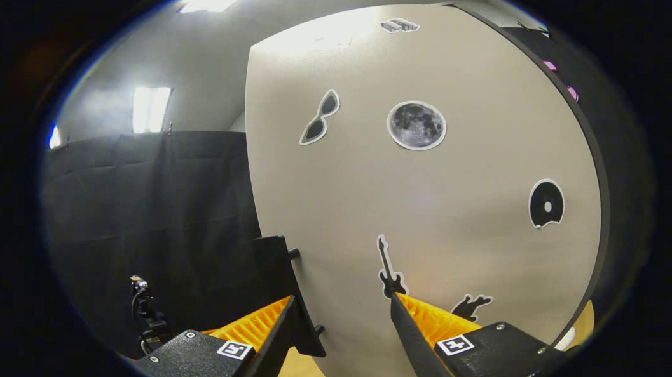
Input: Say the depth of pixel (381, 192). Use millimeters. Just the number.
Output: 141
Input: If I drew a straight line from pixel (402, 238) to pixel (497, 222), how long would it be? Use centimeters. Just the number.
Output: 7
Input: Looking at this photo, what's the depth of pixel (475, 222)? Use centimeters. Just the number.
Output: 10
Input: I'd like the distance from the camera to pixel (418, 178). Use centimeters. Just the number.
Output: 13
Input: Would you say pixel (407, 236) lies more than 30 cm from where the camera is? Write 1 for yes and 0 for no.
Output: 0
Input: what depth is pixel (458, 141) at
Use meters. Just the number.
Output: 0.11
